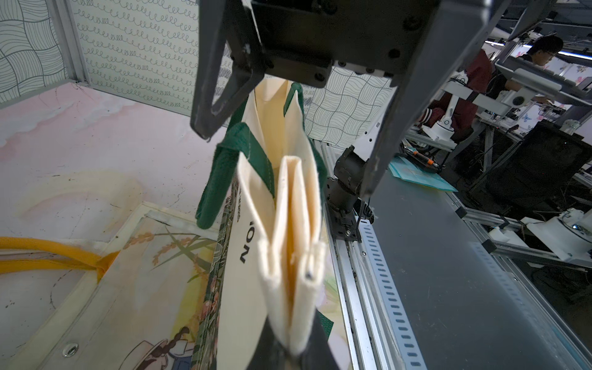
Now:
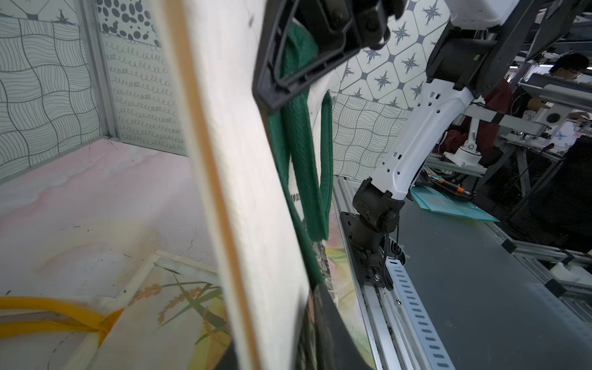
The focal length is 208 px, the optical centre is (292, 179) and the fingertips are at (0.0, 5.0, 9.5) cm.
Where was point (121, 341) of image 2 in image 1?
[119, 277]
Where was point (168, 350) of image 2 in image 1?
[164, 286]
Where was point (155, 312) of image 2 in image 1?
[149, 255]
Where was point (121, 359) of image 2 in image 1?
[120, 292]
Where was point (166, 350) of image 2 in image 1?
[162, 286]
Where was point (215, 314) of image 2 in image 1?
[204, 260]
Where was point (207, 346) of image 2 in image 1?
[198, 284]
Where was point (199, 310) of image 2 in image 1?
[190, 256]
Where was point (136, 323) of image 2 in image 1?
[132, 263]
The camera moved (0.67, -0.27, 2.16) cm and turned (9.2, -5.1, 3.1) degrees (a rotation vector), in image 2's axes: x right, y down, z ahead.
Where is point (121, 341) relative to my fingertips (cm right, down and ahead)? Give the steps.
Same point in image 1: (119, 277)
Lens distortion: small
With the camera's turn undone = (119, 277) rotated by (-9.2, 5.1, -3.1) degrees = (140, 322)
Disparity in x = 140 - 121 = 19 px
Pixels from centre = 140 - 292 = -152 px
Depth = (focal length · move right - pixels from centre · move ahead) / disparity = (208 · 0.67 - (-152) · 2.16) / 19 = (139.36 - (-328.32)) / 19 = 467.68 / 19 = 24.6 cm
Right of the camera ≈ -20.2 cm
Down from the camera ≈ 17.9 cm
From the fingertips = (right, down, depth) - fingertips = (-20.2, 17.9, 24.6) - (0.0, 5.0, 9.5) = (-20.2, 12.9, 15.1) cm
Would closing now pinch that exact spot? no
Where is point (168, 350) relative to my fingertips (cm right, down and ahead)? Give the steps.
Same point in image 1: (164, 286)
Lens distortion: small, but non-square pixels can throw off triangulation
Depth ≈ 24.4 cm
Right of the camera ≈ -14.4 cm
Down from the camera ≈ 18.8 cm
From the fingertips = (right, down, depth) - fingertips = (-14.4, 18.8, 24.4) - (0.0, 5.0, 9.5) = (-14.4, 13.8, 14.9) cm
Would closing now pinch that exact spot? no
